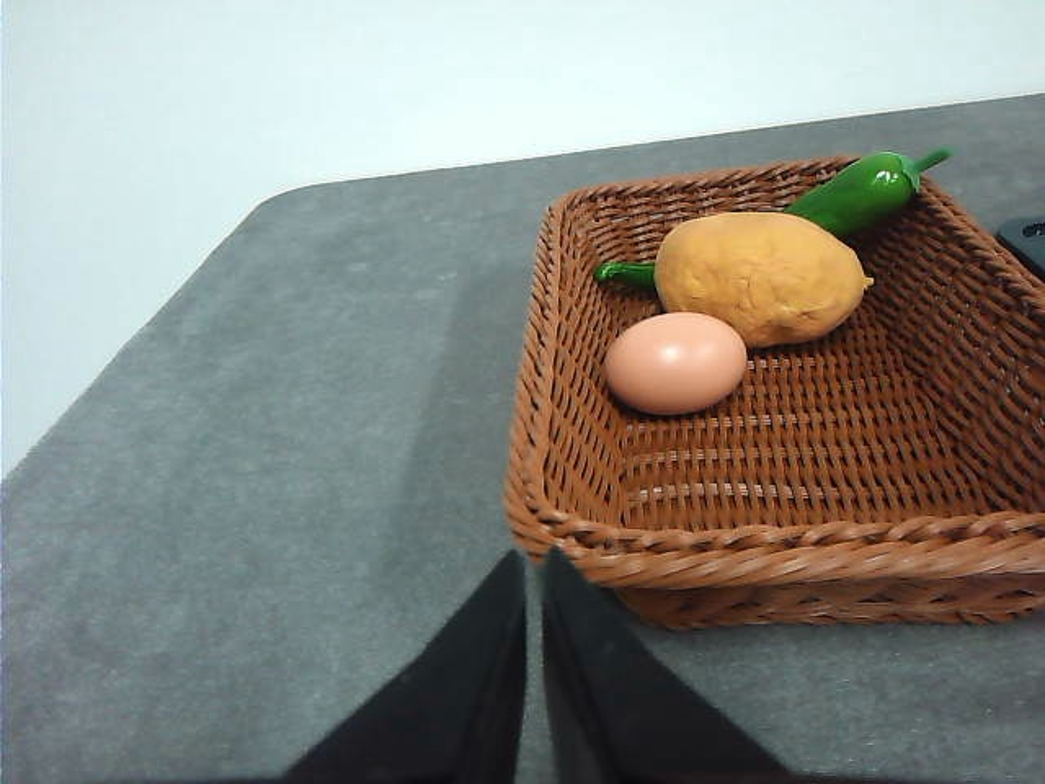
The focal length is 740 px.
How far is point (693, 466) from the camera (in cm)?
29.7
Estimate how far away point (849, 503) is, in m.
0.272
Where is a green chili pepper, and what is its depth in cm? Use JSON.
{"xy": [858, 191], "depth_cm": 36.3}
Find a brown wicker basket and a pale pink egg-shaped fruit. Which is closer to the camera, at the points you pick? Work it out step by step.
Brown wicker basket: at (572, 492), depth ≈ 24.9 cm
Pale pink egg-shaped fruit: at (678, 361), depth ≈ 30.1 cm
Depths: 24.9 < 30.1
Closer: brown wicker basket
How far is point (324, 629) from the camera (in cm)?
26.6
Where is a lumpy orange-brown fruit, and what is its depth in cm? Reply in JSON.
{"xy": [760, 275], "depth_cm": 32.1}
